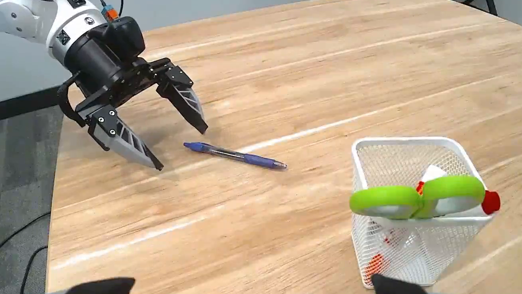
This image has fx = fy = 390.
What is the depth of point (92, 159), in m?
0.507
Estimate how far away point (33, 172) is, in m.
1.655
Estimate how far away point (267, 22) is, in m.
0.856
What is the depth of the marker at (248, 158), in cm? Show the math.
Actual span ≈ 14.0 cm
Edge pixels: (184, 143), (286, 167)
Span in pixels = √((286 − 184)² + (167 − 143)²) = 105 px
Depth = focal length × actual span / span in pixels = 390 × 14.0 / 105 = 52.0 cm
